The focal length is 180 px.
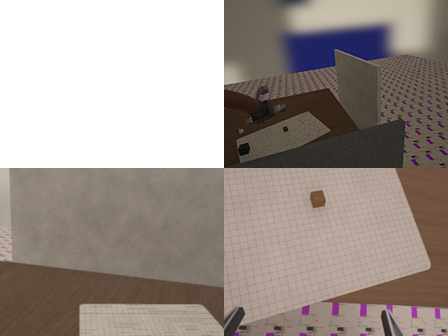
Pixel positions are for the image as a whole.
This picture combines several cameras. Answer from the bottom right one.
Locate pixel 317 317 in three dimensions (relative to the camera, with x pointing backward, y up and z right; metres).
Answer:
(-1.075, -0.390, -0.111)

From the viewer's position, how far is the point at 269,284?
313 millimetres

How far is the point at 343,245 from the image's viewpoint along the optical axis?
35.8 centimetres

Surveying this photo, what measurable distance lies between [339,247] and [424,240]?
0.20 m

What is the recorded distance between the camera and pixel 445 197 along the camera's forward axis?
17.38 inches

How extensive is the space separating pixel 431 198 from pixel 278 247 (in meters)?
0.37

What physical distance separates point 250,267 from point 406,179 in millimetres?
393

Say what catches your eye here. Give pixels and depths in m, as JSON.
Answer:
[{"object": "block", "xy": [317, 199], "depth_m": 0.344}]

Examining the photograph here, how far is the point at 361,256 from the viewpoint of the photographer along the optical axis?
14.14 inches

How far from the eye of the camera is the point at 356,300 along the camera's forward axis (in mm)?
337

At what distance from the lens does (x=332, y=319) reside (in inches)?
42.92

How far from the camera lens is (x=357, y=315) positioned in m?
1.13

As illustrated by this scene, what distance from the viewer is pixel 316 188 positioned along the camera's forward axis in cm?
37.5

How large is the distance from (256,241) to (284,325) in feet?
2.76

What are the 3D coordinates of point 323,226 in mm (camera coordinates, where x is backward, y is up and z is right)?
(-358, 50, -25)
